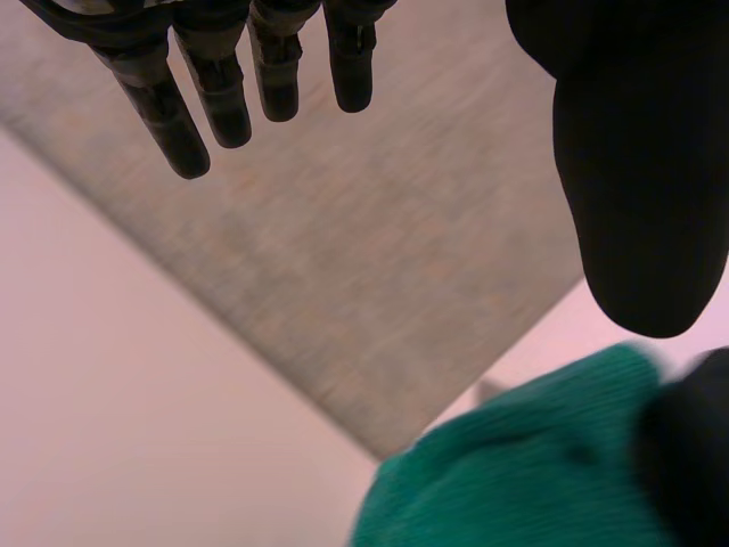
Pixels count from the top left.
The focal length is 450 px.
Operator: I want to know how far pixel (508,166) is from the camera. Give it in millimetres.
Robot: 567 mm
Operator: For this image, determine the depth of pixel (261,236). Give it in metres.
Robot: 0.604 m
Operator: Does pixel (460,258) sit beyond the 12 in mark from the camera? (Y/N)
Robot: Y
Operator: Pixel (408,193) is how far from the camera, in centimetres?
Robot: 58.1 cm
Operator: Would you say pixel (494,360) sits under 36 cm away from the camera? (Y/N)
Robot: N
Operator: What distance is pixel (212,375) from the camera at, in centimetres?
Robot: 56.9 cm
